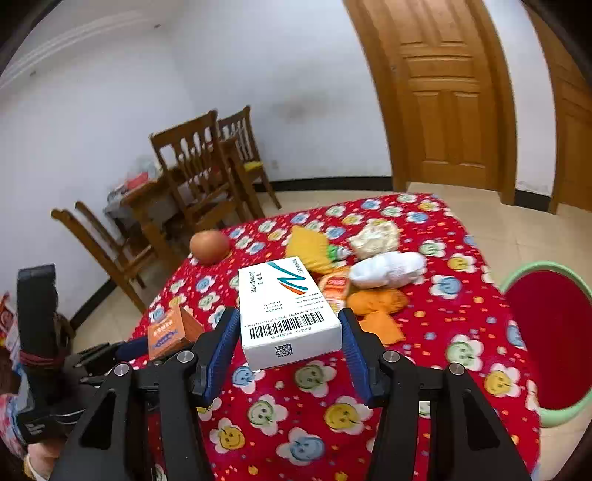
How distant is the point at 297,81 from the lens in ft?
4.635

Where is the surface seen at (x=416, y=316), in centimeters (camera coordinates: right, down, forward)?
(12.8, 6.5, 20.4)

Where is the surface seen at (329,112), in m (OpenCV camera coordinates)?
(0.288, -1.062, 1.472)

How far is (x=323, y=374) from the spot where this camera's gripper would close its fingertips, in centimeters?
10.2

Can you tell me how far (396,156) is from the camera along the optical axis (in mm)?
1445

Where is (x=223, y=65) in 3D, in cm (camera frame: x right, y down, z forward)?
(-65.0, -180.0, 156.5)

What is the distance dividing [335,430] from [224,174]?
1.304m

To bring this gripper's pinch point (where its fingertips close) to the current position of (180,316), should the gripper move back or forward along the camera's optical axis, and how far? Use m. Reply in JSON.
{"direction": "forward", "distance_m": 0.050}

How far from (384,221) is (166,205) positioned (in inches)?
66.24

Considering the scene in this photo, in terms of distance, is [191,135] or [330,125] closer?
[191,135]

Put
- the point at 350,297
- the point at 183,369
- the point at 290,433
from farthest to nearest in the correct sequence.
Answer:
the point at 350,297 > the point at 290,433 > the point at 183,369

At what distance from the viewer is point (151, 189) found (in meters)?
0.930

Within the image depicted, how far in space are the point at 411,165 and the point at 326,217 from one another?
157.2 cm

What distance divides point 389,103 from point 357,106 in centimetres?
22.9

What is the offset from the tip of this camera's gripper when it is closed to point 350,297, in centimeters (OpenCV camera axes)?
(6.2, 1.0, 10.5)

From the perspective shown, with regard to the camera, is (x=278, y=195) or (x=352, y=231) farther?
(x=278, y=195)

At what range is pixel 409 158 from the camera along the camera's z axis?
1533 mm

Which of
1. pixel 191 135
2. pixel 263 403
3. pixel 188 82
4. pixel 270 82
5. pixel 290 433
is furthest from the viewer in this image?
pixel 188 82

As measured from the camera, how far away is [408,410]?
0.162ft

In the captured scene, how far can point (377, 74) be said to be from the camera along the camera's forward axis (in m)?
1.086

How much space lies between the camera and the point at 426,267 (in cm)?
25.0

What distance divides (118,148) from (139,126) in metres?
0.328

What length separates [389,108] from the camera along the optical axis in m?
1.250

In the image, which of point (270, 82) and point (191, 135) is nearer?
point (191, 135)

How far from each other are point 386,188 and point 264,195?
1.232m

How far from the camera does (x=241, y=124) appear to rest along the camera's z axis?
160.2 centimetres

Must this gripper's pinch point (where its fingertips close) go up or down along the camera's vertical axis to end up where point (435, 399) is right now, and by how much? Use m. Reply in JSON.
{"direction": "down", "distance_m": 0.019}
